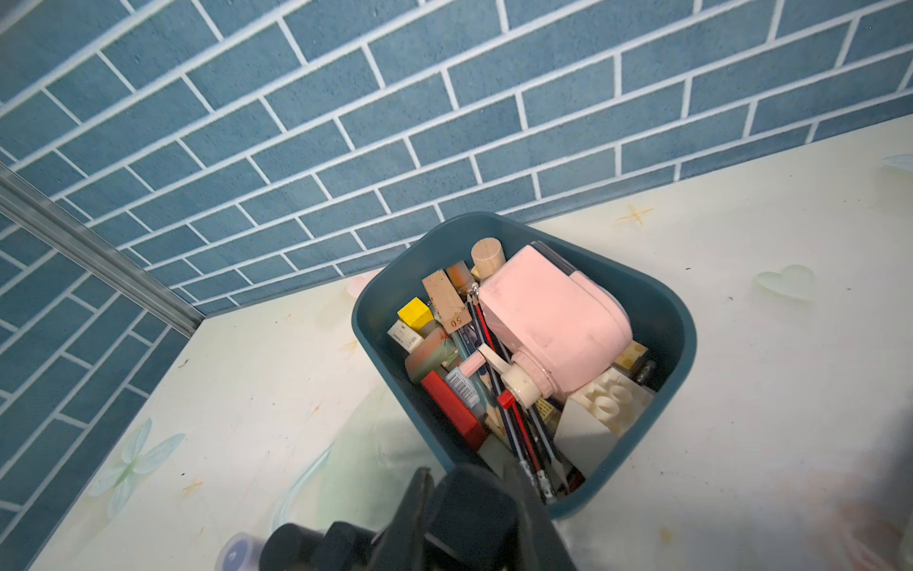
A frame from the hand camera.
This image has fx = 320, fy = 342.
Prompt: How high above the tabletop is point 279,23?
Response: It's 0.253 meters up.

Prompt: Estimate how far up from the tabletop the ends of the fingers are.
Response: The tips are 0.141 meters up.

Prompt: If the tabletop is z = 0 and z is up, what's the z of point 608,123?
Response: It's 0.073 meters up.

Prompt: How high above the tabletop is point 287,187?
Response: Its height is 0.126 meters.

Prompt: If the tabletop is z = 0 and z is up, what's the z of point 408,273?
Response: Its height is 0.051 meters.

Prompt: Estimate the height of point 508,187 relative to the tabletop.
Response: Its height is 0.038 meters.

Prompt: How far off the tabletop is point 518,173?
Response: It's 0.051 meters up.

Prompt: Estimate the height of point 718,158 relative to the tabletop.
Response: Its height is 0.000 meters.

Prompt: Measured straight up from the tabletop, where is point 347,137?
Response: It's 0.150 meters up.

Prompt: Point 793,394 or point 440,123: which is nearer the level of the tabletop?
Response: Point 793,394 is lower.

